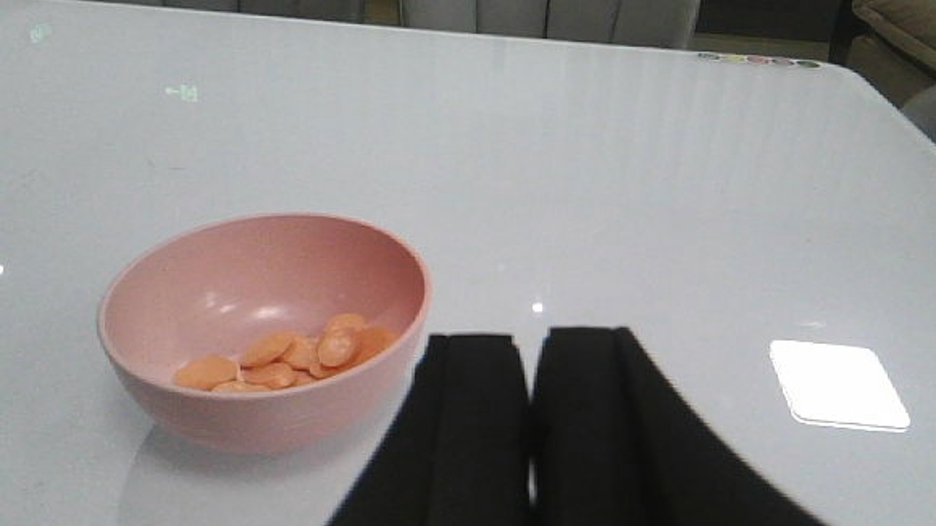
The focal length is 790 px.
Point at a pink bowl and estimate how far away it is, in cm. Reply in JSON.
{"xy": [234, 281], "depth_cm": 38.6}
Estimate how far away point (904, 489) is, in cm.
34.3
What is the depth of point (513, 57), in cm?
83.0
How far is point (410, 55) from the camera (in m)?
0.815
